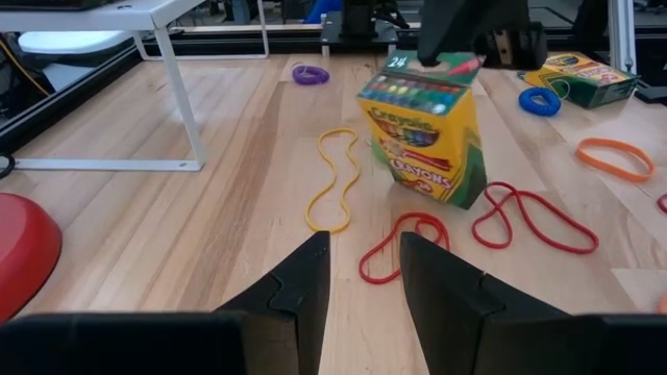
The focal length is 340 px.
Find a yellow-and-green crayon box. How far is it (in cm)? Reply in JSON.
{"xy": [423, 124], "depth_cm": 21.5}
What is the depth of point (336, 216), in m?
0.266
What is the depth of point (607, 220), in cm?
25.5
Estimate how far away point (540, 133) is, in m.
0.353
